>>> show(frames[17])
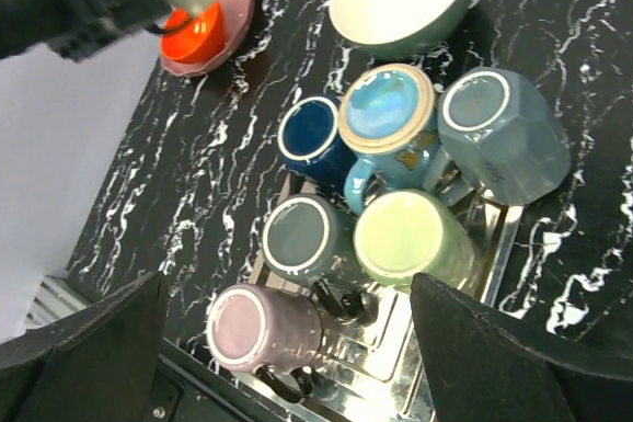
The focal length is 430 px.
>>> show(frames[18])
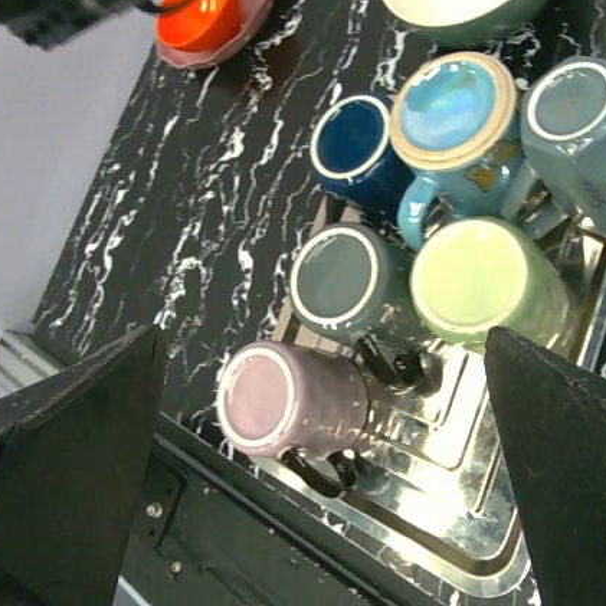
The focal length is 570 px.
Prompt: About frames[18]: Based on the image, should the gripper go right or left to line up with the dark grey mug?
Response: Right.

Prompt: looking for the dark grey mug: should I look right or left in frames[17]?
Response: Right.

